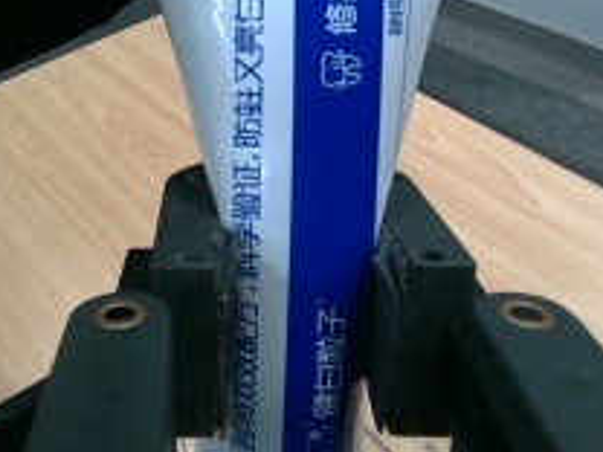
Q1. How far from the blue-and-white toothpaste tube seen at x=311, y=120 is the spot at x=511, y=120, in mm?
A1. about 1497 mm

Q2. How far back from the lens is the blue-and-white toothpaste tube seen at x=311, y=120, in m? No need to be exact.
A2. about 0.07 m

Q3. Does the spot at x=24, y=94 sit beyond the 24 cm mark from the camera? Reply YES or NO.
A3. YES

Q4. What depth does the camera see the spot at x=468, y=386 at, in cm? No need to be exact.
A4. about 7 cm

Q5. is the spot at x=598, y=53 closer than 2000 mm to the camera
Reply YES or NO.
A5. YES

